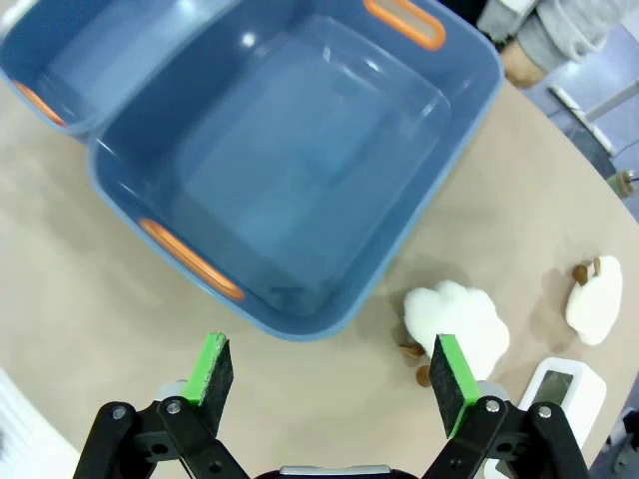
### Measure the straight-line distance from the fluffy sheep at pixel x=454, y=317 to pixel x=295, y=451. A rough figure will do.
7 inches.

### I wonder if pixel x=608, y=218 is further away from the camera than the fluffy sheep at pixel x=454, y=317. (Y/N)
Y.

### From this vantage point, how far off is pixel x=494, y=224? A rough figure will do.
13 inches.

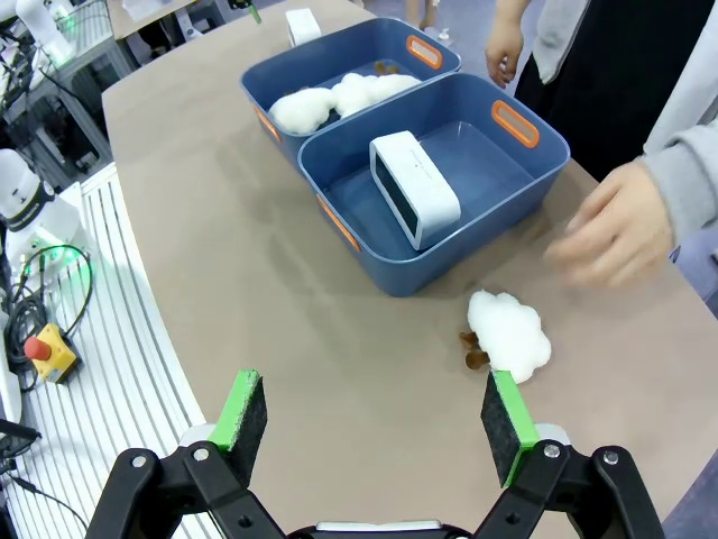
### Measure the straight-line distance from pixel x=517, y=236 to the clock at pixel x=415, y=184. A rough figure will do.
6 inches.

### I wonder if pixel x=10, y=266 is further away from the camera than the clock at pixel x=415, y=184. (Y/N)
Y.

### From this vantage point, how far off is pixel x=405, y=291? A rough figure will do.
17 inches.

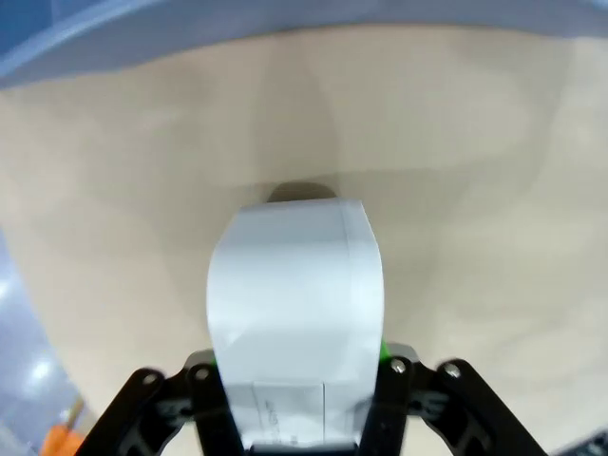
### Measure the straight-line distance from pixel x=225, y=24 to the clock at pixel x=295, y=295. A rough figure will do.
4 inches.

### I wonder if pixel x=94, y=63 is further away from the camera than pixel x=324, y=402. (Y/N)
Y.

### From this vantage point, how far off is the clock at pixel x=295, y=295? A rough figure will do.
3 inches.

